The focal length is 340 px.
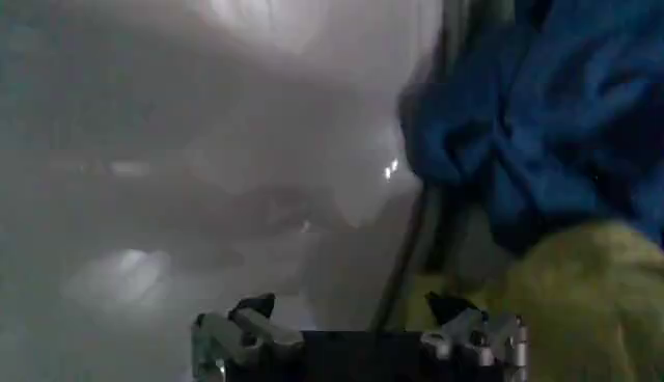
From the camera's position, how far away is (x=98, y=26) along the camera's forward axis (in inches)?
5.07

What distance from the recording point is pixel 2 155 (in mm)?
124

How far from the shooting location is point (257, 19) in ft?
0.527

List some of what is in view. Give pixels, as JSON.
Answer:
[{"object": "dark navy garment", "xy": [540, 115]}, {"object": "grey drum wall", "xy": [157, 157]}]
